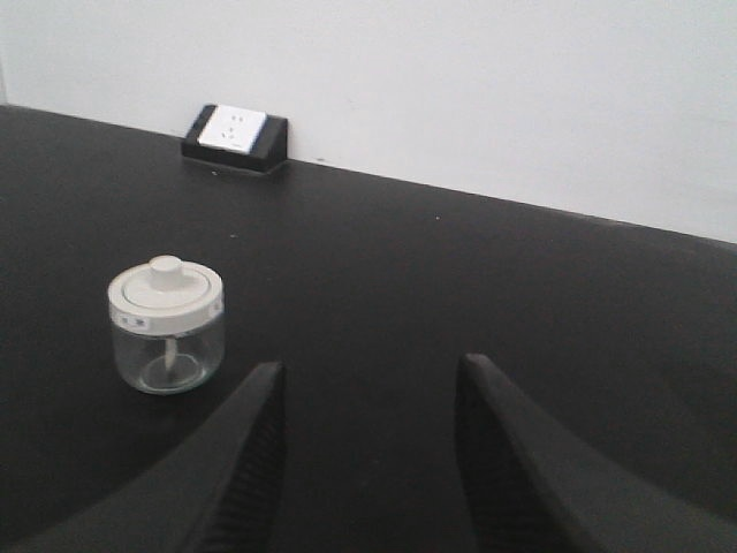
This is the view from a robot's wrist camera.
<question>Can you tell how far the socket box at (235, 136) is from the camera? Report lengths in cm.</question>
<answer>roughly 90.7 cm</answer>
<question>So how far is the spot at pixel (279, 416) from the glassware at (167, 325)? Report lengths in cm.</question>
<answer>roughly 32.2 cm</answer>
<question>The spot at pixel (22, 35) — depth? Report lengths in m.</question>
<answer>roughly 1.009 m</answer>
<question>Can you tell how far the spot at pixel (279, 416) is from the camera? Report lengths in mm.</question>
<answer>roughly 113 mm</answer>
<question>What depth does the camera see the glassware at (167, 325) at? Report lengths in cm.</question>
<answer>roughly 40.9 cm</answer>
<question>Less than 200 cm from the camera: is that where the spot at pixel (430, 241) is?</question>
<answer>yes</answer>
